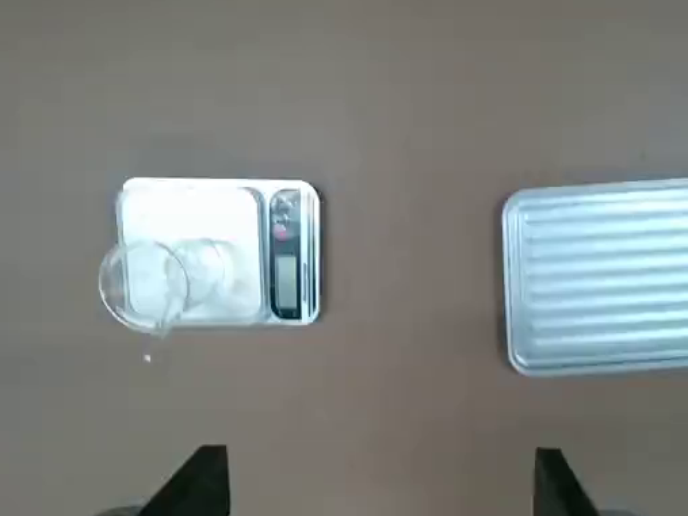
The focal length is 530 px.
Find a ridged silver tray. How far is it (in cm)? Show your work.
Pixel: (625, 272)
Edges: (622, 184), (634, 370)
Size in pixels = √((634 − 622)² + (370 − 184)²) = 186 px
Actual size ≈ 20.2 cm
Depth = focal length × actual size / size in pixels = 530 × 20.2 / 186 = 57.6 cm
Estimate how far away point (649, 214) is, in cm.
55.4
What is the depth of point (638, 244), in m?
0.56
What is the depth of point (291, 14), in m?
0.53
